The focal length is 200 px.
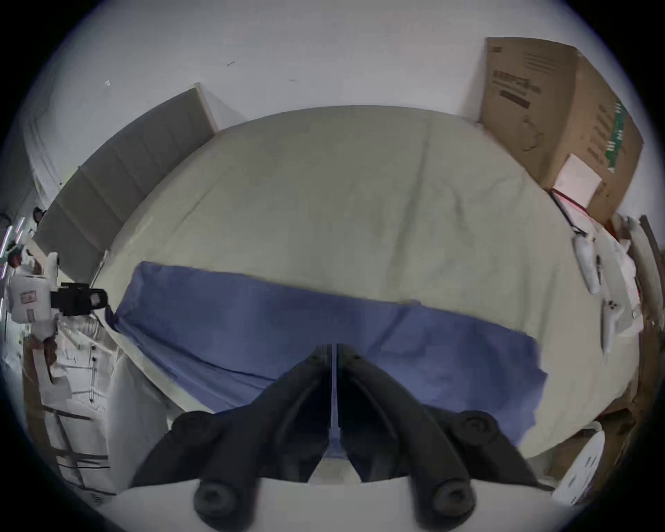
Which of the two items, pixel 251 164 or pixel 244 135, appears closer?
pixel 251 164

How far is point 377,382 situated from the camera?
0.217ft

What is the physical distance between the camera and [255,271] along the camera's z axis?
263mm

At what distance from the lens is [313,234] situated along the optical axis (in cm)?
28.4

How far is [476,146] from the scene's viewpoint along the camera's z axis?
432mm

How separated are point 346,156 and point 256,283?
34.7 cm

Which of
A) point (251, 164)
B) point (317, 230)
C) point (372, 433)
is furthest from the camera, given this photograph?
point (251, 164)

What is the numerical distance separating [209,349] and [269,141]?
625 mm

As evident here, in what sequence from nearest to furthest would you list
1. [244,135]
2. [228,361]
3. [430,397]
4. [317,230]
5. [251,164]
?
1. [430,397]
2. [228,361]
3. [317,230]
4. [251,164]
5. [244,135]

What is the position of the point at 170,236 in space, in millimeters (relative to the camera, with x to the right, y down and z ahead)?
(-373, -69, 351)

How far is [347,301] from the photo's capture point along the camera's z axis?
22.0 centimetres

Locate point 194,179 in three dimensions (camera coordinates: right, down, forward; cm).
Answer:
(-45.4, -28.7, 50.3)

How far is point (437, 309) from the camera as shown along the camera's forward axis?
20.0cm

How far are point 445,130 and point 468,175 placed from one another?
1.057 ft

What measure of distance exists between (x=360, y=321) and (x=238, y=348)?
143mm

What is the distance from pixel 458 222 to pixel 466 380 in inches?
9.00

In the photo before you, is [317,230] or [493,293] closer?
[493,293]

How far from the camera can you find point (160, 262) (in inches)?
12.23

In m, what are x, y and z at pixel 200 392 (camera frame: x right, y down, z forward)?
(-0.163, 0.157, 0.175)

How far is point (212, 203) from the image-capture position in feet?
1.261

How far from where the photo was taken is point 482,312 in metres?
0.190

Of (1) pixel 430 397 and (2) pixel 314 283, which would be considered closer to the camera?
(1) pixel 430 397

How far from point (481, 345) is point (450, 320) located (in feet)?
0.163
